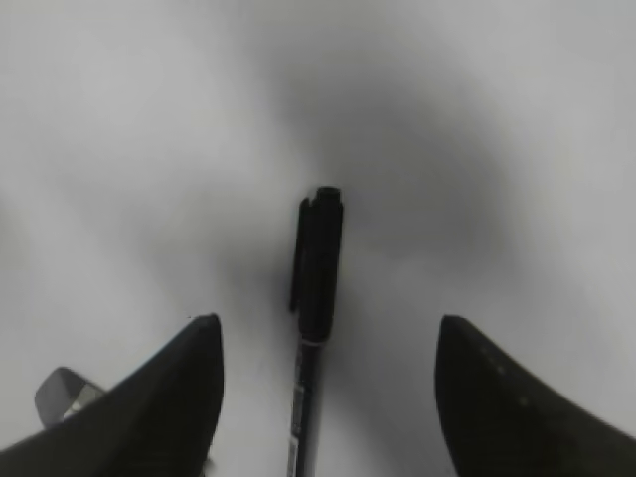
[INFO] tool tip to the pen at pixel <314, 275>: 3.5 cm
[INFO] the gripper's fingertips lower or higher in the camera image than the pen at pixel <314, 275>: lower
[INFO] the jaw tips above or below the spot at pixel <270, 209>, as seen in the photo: below
